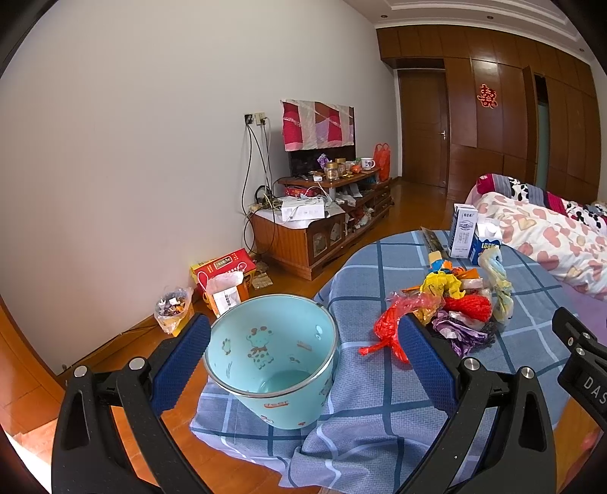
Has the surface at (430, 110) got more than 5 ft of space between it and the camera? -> yes
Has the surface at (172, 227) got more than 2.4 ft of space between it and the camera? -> yes
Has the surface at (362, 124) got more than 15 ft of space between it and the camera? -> no
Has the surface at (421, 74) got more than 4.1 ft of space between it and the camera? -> yes
